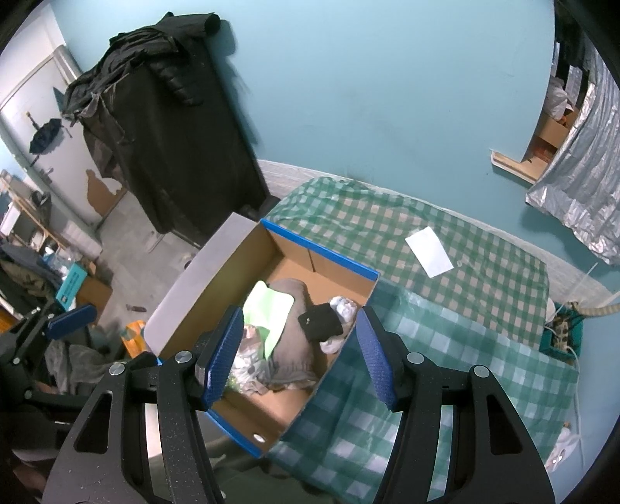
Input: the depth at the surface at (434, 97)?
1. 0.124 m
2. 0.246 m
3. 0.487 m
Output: 3
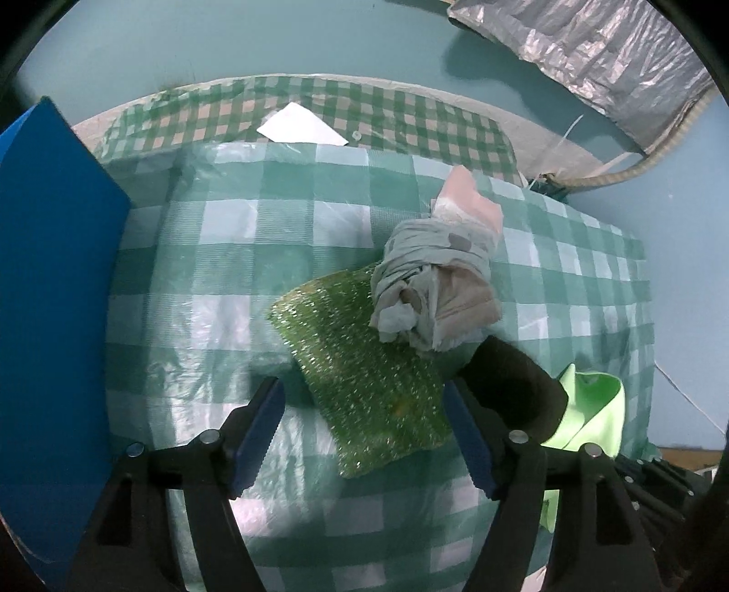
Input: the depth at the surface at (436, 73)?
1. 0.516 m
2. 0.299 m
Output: 1
